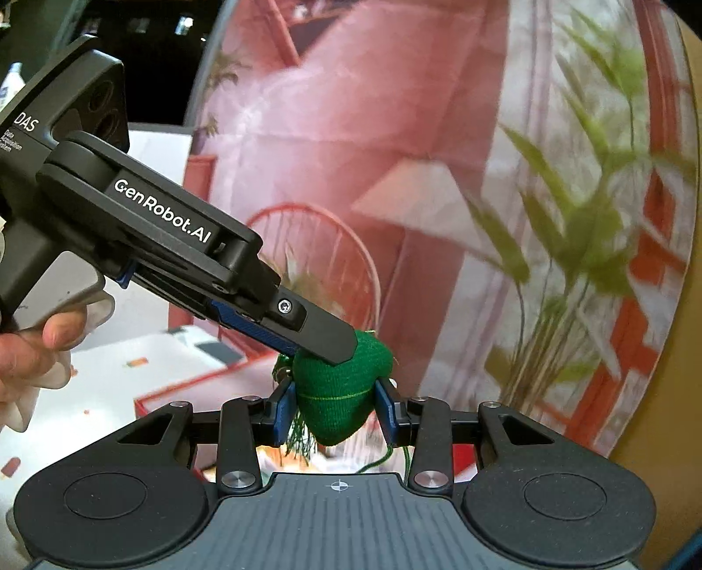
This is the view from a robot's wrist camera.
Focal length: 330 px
Judging by eye, the point at (374,268) is 607 millimetres from the camera.
From the viewpoint of this photo, the point at (592,411) is 423 millimetres away.
The straight-line distance between the point at (152,347) and the point at (374,268) is 468 millimetres.
